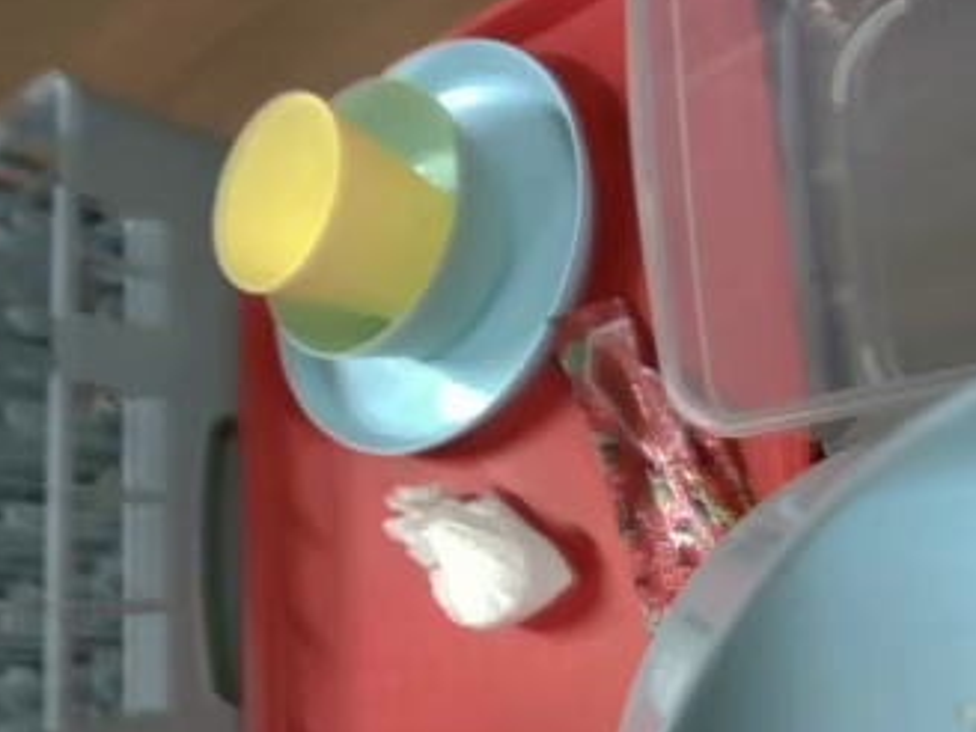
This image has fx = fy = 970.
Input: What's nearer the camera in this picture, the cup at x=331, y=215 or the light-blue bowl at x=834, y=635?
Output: The light-blue bowl is nearer.
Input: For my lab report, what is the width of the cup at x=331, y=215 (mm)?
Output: I'd say 90 mm.
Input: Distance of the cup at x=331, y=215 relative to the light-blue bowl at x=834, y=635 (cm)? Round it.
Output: Roughly 28 cm in a straight line.
